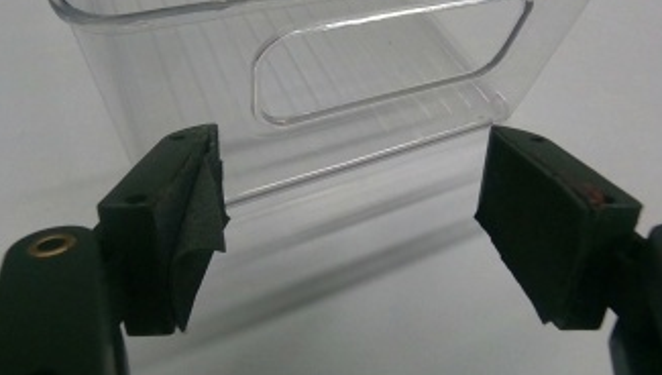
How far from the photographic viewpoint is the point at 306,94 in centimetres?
18.5

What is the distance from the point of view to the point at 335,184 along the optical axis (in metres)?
0.164

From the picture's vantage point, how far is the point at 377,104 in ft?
0.607

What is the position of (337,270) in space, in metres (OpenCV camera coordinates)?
(0.002, 0.027, 0.147)

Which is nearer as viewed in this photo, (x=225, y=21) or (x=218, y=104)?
(x=225, y=21)

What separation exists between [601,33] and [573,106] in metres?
0.071

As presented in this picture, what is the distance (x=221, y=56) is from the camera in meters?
0.095

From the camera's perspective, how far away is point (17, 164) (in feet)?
0.496

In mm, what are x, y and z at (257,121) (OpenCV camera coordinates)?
(-20, -18, 123)

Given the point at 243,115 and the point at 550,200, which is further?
the point at 243,115

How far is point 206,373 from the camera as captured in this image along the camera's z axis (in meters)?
0.124

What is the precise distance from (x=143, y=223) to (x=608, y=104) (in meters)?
0.218

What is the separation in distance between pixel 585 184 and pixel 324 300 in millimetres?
85

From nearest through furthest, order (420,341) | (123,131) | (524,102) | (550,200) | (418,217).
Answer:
(550,200), (123,131), (420,341), (418,217), (524,102)

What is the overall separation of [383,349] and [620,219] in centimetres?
8.1

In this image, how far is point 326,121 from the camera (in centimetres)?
17.9

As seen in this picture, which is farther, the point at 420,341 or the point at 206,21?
the point at 420,341

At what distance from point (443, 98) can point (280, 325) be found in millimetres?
109

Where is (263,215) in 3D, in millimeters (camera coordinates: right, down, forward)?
(-23, 10, 154)

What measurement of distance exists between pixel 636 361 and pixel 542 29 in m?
0.112

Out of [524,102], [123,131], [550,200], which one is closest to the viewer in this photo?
[550,200]

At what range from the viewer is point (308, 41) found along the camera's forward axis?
0.204 m

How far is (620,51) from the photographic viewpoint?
0.773 feet
